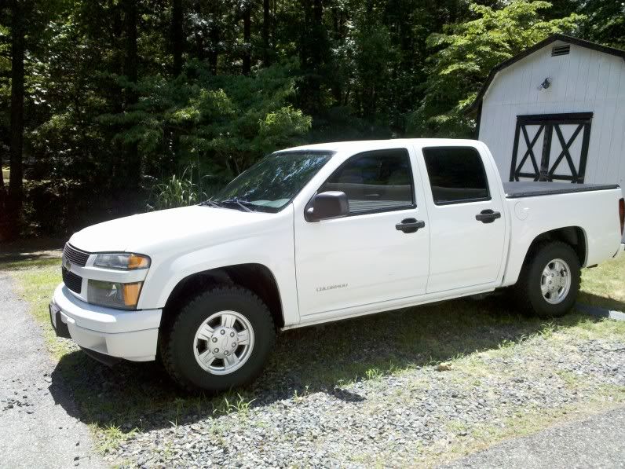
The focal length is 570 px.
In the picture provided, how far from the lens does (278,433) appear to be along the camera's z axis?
12.2 feet

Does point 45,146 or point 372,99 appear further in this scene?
point 372,99

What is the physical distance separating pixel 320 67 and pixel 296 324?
63.4ft

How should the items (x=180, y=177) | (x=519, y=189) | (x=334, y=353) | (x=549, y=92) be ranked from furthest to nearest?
(x=180, y=177)
(x=549, y=92)
(x=519, y=189)
(x=334, y=353)

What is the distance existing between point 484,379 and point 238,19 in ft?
64.7

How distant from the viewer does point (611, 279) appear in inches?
312

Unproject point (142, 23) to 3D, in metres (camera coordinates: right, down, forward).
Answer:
(-6.10, -7.57, 20.54)

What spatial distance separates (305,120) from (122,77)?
16.8 ft

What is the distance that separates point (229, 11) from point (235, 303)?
17.8 metres

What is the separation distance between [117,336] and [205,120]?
471 inches

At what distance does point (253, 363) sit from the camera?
14.2 ft

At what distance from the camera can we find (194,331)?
161 inches

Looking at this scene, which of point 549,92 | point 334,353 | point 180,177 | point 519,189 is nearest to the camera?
point 334,353

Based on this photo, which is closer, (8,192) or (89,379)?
(89,379)

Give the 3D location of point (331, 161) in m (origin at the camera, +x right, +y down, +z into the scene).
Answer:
(0.16, -0.62, 4.83)

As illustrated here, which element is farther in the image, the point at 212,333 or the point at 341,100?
the point at 341,100

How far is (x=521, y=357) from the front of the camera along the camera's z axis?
503 centimetres

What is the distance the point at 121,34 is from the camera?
20161 mm

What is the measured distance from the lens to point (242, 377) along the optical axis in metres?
4.29

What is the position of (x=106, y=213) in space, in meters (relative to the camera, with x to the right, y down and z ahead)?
(-6.32, -0.65, 17.55)

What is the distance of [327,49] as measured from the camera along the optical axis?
22875 mm

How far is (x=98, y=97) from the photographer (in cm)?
1854

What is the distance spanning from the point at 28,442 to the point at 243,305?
1641 millimetres
